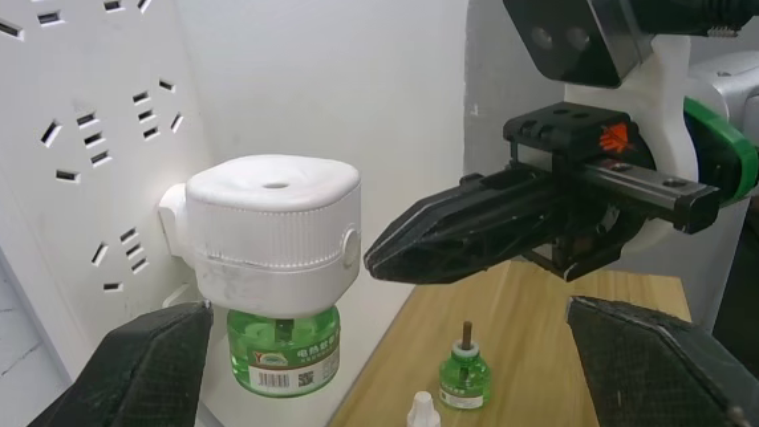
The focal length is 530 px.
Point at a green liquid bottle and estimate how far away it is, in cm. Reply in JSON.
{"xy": [283, 352], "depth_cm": 17.7}
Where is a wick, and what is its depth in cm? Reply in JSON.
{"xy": [467, 333], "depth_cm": 41.2}
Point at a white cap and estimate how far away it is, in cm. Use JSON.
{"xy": [422, 419], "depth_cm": 38.5}
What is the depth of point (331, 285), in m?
0.171
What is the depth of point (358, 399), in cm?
44.4
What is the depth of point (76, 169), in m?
0.170
